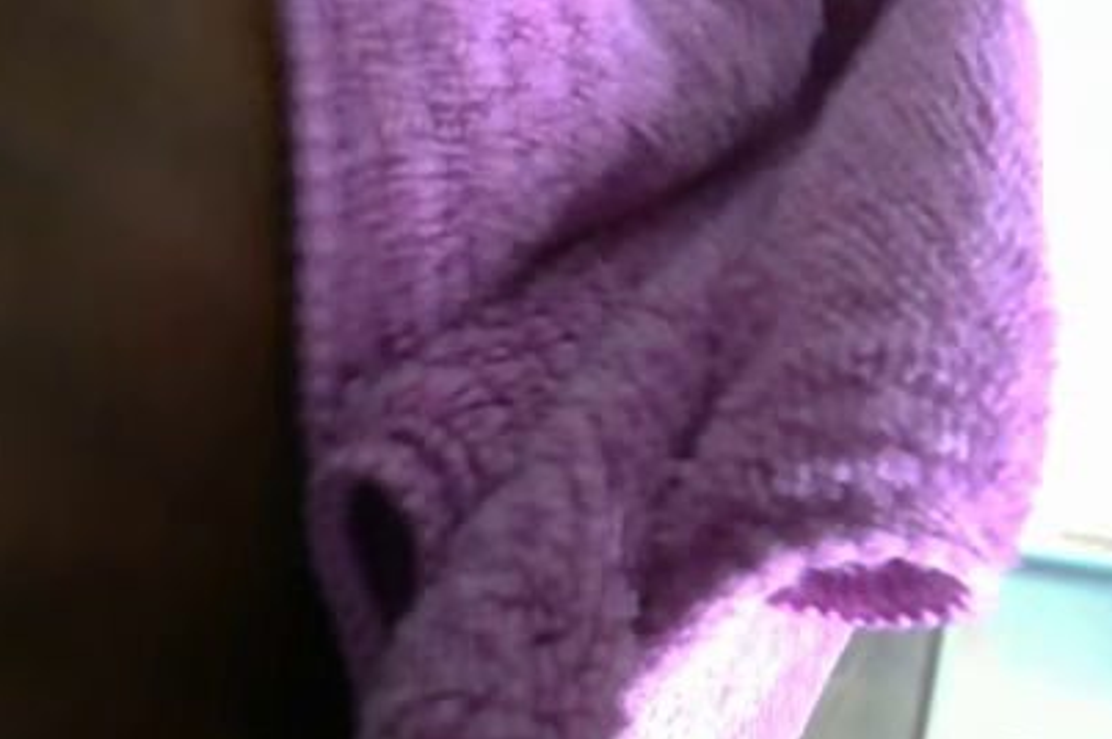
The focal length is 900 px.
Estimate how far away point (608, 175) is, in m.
0.10
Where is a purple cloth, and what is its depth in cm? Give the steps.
Location: (674, 282)
Endpoints: (309, 493), (1037, 463)
Span in the image = √((1037 - 309)² + (493 - 463)²) = 729 px
True span ≈ 7.5 cm
Distance = focal length · true span / span in the image = 900 · 7.5 / 729 = 9.3 cm
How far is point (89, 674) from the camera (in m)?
0.07
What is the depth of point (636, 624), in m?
0.09
